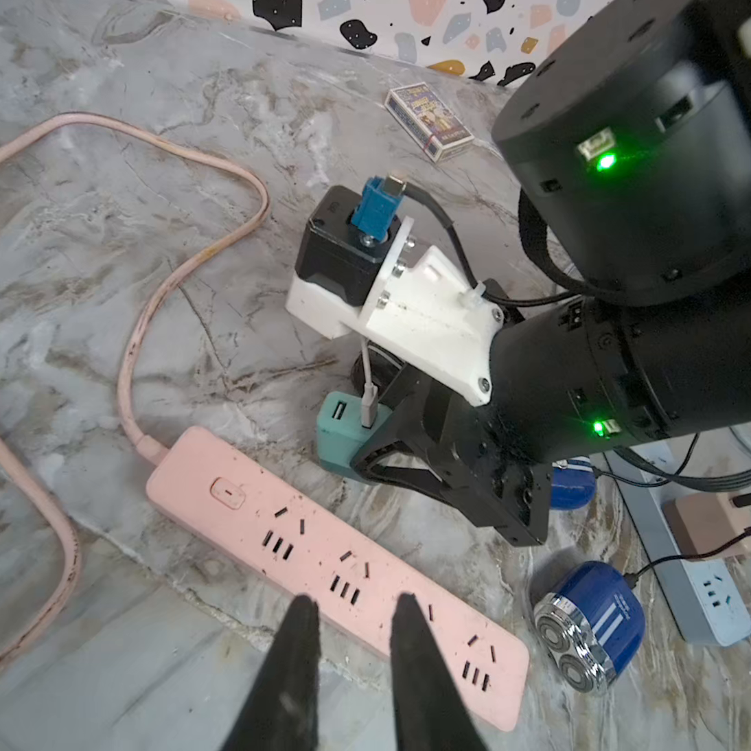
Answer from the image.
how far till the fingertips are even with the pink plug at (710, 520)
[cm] Roughly 17.1 cm.
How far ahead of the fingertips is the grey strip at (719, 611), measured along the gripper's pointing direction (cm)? 14.9 cm.
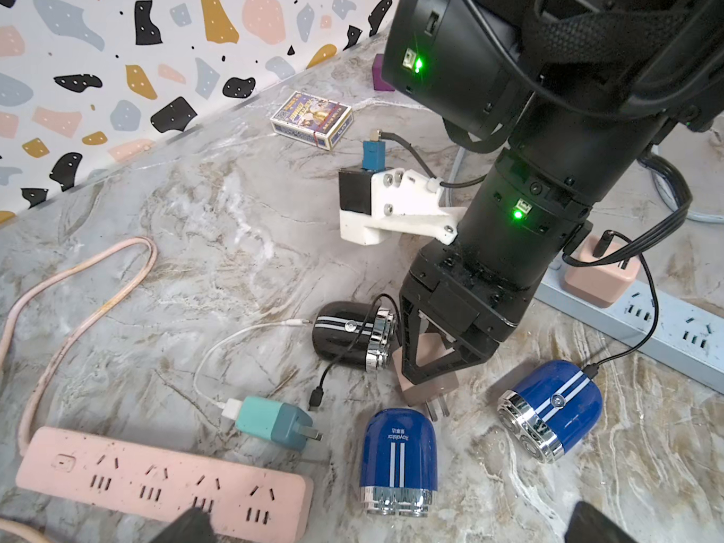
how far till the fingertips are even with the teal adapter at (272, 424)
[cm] Roughly 13.8 cm.
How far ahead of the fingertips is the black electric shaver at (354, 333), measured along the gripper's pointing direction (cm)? 19.8 cm.
